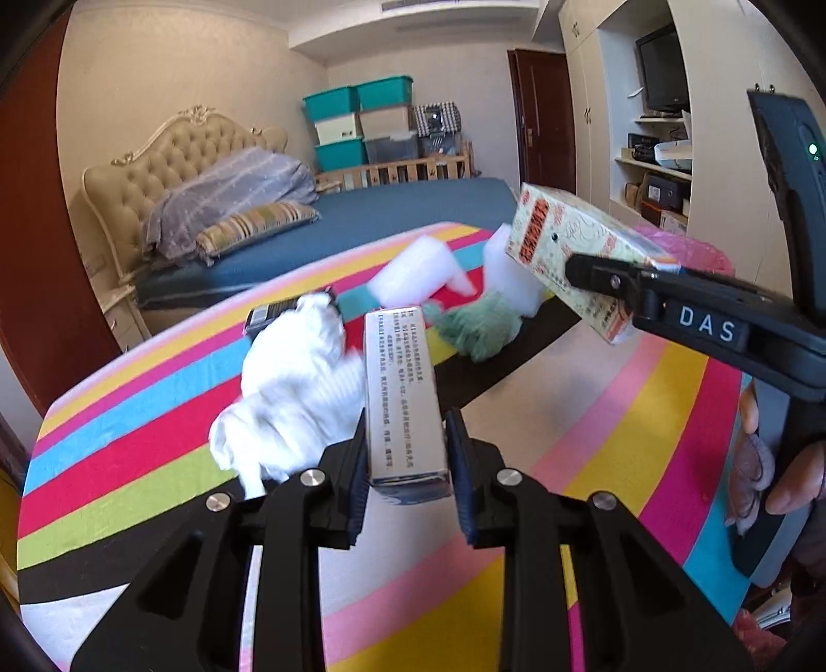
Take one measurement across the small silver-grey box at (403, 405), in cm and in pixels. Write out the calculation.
Physical span ≈ 2.4 cm
Endpoints: (365, 410), (438, 402)
Span in the image = √((438 − 365)² + (410 − 402)²) = 73 px
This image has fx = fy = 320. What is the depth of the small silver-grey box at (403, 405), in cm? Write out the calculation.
Depth = focal length × physical span / span in the image = 320 × 2.4 / 73 = 10.5 cm
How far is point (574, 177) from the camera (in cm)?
316.5
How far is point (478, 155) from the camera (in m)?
3.533
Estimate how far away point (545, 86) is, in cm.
261.1
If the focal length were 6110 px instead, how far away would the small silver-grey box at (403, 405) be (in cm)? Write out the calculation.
Depth = focal length × physical span / span in the image = 6110 × 2.4 / 73 = 200.9 cm
